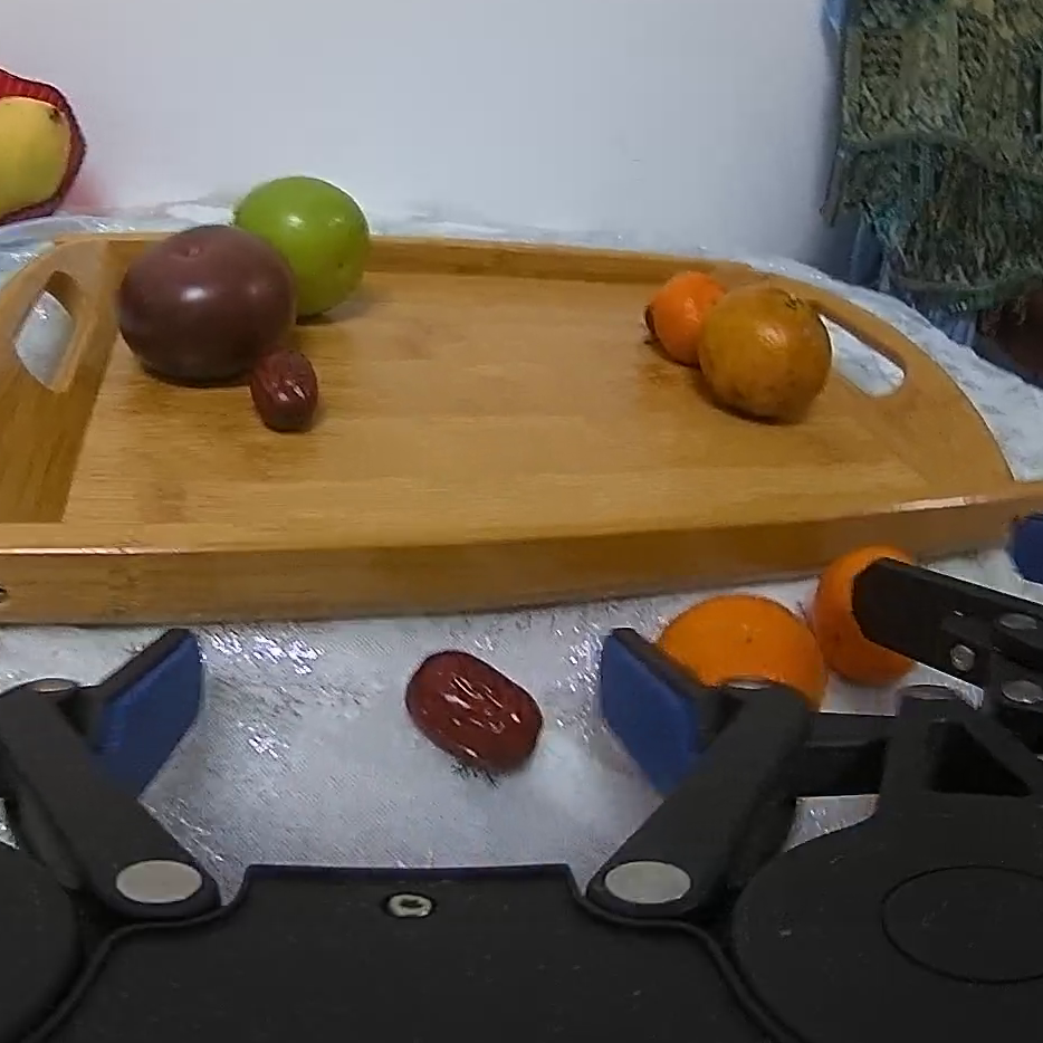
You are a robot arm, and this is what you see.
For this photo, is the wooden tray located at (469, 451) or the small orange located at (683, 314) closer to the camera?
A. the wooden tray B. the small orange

A.

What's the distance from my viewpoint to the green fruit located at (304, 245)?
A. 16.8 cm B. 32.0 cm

B.

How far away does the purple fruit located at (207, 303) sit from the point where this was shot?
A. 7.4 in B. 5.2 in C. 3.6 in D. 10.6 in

D.

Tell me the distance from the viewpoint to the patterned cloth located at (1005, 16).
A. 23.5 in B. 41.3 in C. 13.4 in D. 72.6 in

A.

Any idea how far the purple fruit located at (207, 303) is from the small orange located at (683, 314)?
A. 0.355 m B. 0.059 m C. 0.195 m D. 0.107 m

C.

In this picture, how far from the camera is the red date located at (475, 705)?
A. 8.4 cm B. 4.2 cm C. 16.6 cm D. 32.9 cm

C.

